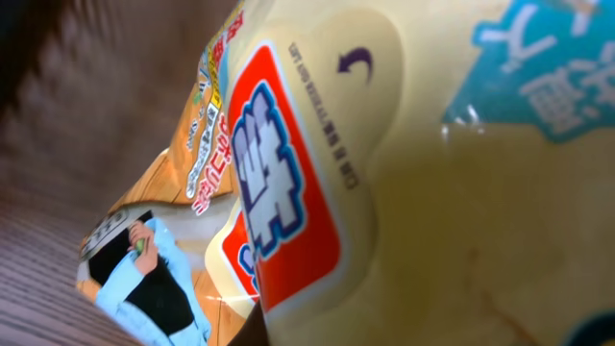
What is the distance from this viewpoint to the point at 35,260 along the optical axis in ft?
0.904

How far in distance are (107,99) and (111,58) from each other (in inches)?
1.52

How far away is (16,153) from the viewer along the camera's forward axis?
270 millimetres

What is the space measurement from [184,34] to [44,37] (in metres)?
0.117

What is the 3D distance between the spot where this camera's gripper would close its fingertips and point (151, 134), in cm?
26.1

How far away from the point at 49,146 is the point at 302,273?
1.016 ft

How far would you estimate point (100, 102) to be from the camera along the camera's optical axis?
0.935 ft

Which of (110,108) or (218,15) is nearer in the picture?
(110,108)

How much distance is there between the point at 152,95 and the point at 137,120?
1.08 inches

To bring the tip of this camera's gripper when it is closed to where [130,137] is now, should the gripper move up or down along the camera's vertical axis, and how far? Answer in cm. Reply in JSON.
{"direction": "up", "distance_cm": 6.7}

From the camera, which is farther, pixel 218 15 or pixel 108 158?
pixel 218 15

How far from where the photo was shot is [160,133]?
299mm

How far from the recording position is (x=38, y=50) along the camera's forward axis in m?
0.272

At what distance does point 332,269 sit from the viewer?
70 mm

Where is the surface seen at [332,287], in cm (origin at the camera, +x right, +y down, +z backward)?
(0.5, 2.5, -6.9)

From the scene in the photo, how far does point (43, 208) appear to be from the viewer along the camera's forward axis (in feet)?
0.905

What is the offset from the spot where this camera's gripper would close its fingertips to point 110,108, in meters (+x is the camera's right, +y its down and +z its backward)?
(-0.182, -0.095, -0.192)

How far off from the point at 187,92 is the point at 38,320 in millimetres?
247

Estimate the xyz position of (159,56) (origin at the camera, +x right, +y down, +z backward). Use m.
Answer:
(-0.142, -0.113, -0.297)

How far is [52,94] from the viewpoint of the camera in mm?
275

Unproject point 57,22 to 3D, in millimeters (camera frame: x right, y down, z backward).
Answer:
(-224, -135, -275)

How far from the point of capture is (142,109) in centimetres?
29.4

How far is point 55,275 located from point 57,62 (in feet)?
0.628
